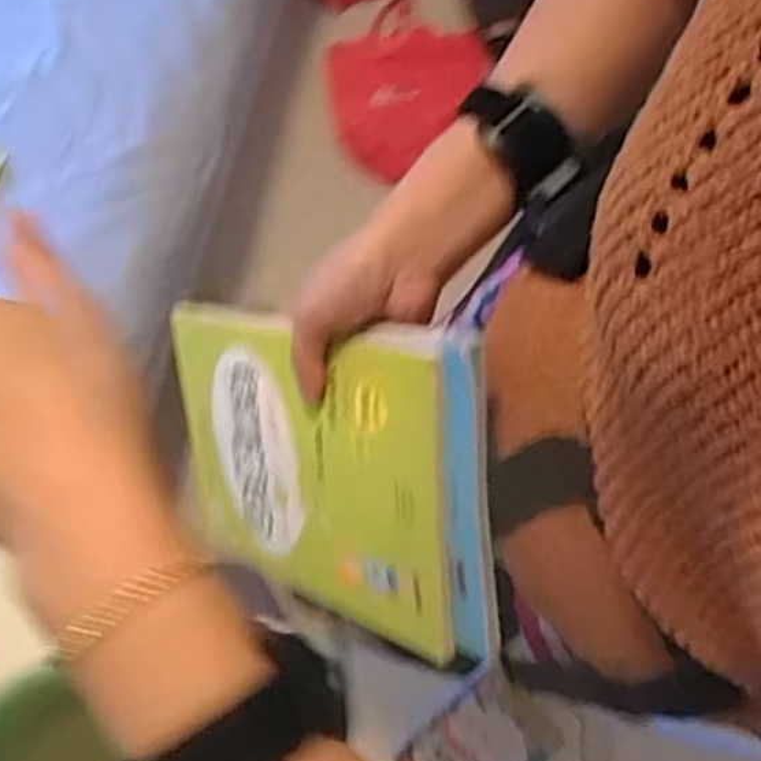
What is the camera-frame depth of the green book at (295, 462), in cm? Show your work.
Edges: (404, 336), (404, 649)
Actual size parallel to the image plane ≈ 18.8 cm
Apparent size = 649 - 336 = 313 px
Focal length ≈ 900 px
Distance from the camera = focal length · actual size / apparent size = 900 · 18.8 / 313 = 54.1 cm
